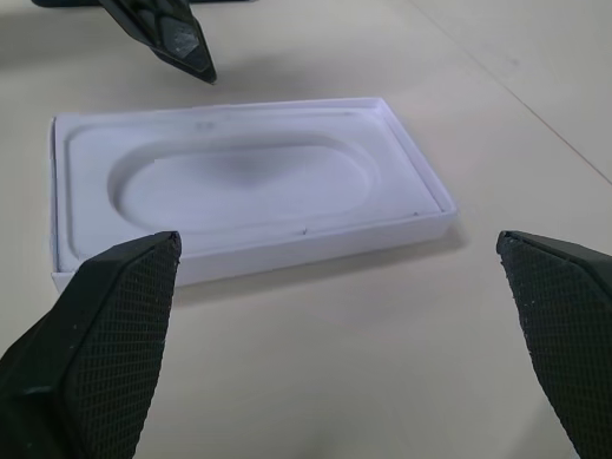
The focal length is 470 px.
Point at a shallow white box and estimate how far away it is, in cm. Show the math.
Location: (267, 187)
Edge pixels: (51, 203), (440, 182)
Apparent span = sqrt((440 - 51)^2 + (203 - 182)^2) = 390 px
True span ≈ 17.9 cm
Depth = focal length * true span / apparent span = 470 * 17.9 / 390 = 21.6 cm
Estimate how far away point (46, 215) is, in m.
0.20
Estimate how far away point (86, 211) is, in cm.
19.9
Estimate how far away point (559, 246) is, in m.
0.09
